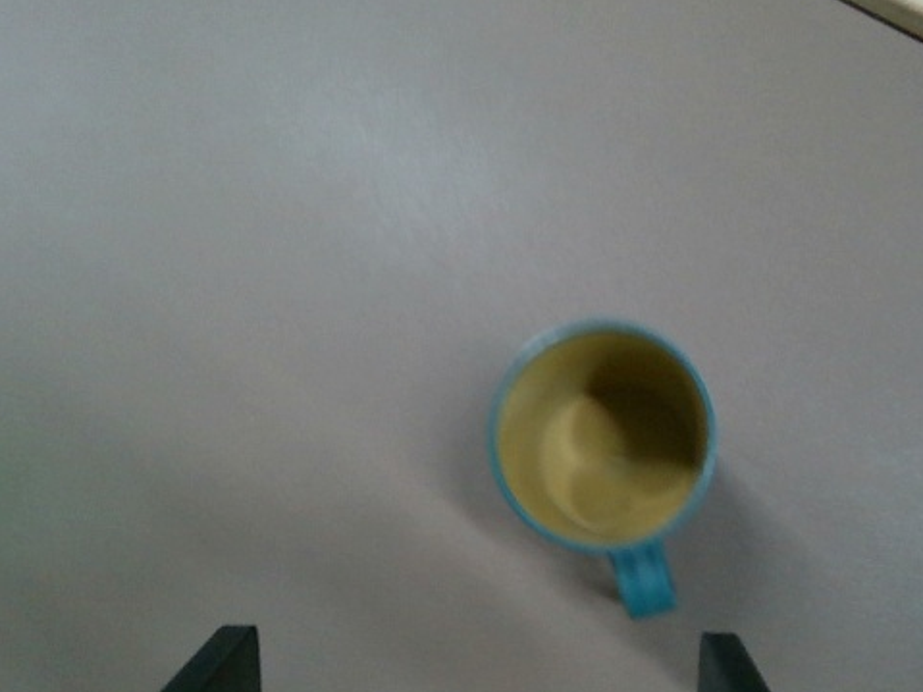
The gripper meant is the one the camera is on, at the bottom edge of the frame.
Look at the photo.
1. How far is the cup from the fingertips, broken down into sideways, up-down and forward-back? (in inches) No need to be exact.
right 2; up 1; forward 8
